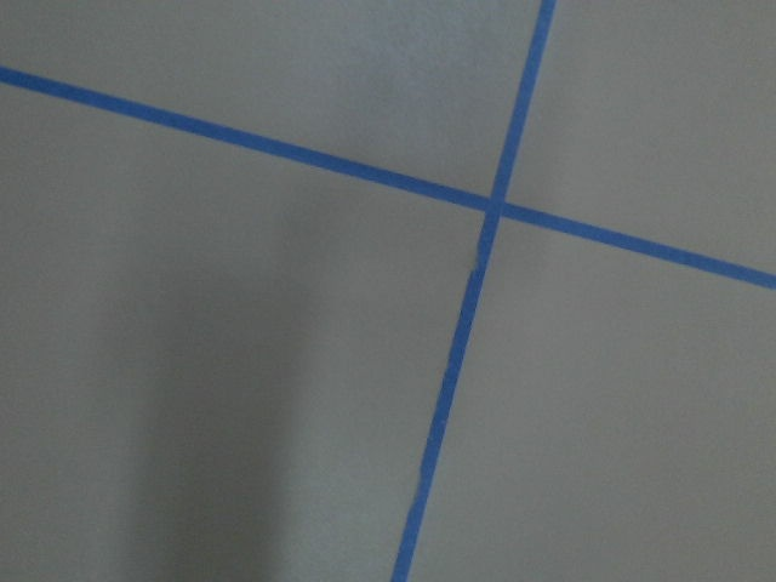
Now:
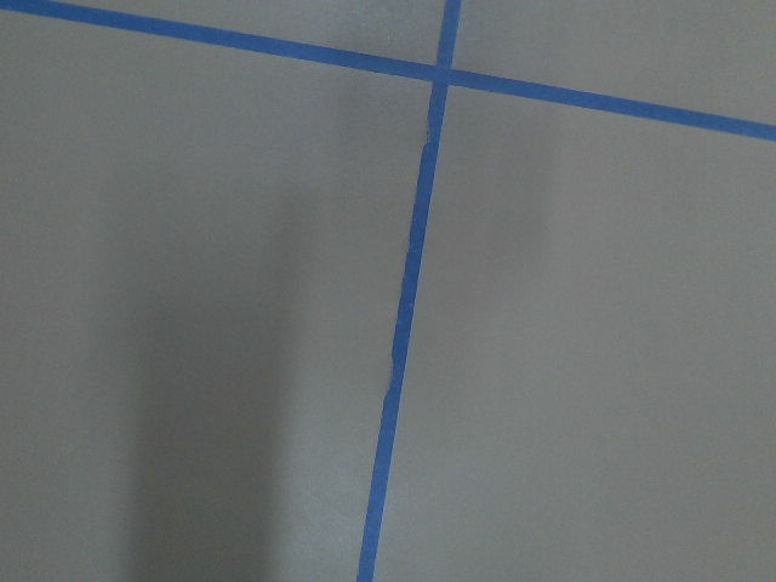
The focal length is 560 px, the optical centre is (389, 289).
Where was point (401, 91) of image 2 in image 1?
[455, 218]
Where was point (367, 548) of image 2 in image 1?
out of view
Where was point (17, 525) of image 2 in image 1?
out of view
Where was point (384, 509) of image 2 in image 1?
out of view
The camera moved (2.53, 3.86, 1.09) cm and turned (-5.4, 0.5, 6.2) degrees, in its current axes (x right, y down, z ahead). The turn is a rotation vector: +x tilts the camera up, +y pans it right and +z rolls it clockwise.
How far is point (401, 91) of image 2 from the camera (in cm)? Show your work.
Same point in image 1: (455, 218)
Lens distortion: small
Without the rotation = (455, 218) rotated by (5.4, -0.5, -6.2) degrees = (440, 157)
Disparity in y = 157 - 91 = 66 px
Pixels from centre = 157 - 289 = -132 px
Depth = (focal length * move down - pixels from centre * move ahead) / disparity = (560 * 3.86 - (-132) * 1.09) / 66 = (2161.6 - (-143.88)) / 66 = 2305.48 / 66 = 34.9 cm
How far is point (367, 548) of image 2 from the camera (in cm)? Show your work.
Same point in image 1: out of view, so can't triangulate
Depth ≈ 35.3 cm
